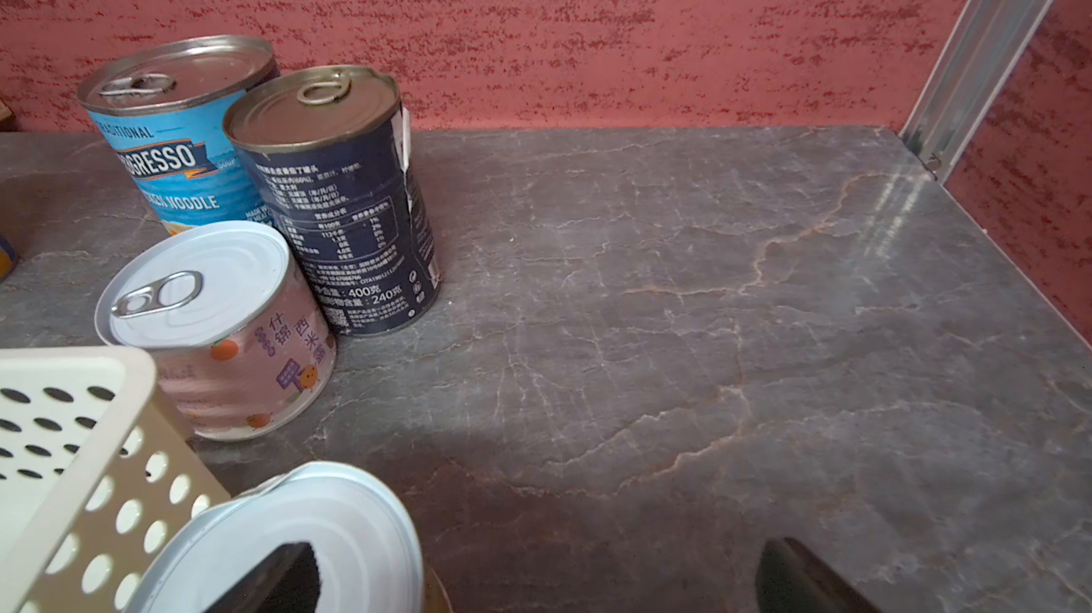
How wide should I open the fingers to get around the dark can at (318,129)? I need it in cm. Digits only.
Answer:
6.3
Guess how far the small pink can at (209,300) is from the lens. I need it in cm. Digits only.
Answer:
19.6
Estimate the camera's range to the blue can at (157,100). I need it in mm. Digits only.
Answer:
213
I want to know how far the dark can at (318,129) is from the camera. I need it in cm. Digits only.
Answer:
19.4
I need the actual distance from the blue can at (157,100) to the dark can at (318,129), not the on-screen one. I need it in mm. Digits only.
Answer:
85
